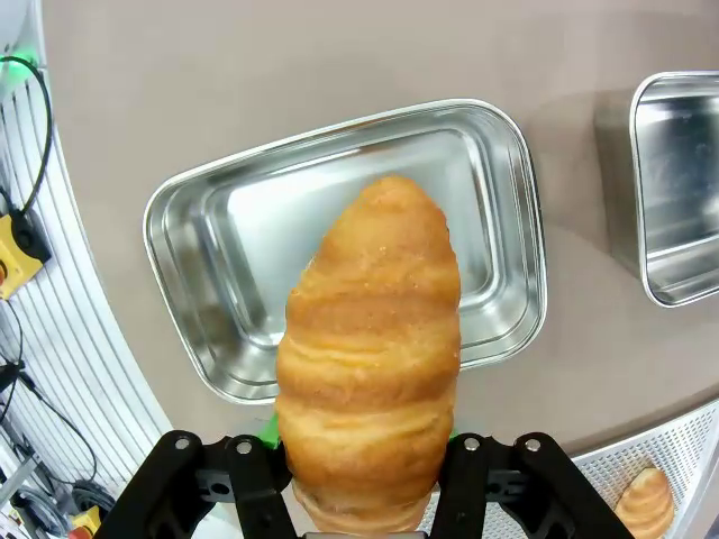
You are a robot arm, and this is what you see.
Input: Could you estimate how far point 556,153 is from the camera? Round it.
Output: Maybe 21 cm.
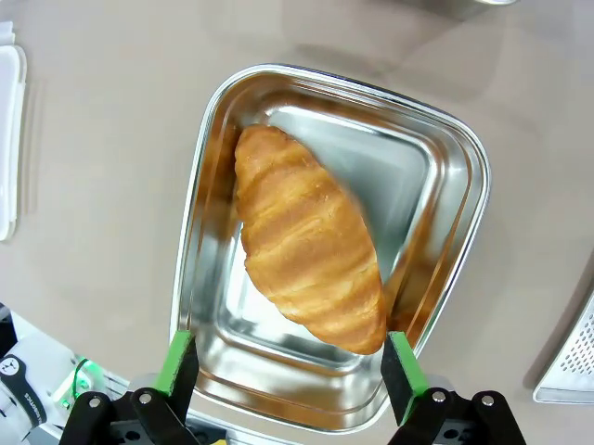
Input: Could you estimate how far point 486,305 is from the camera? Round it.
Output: Maybe 20 cm.
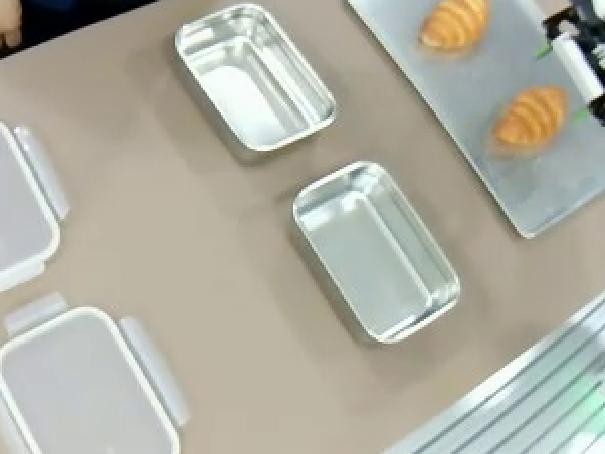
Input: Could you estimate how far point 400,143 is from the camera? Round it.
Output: Maybe 89 cm.
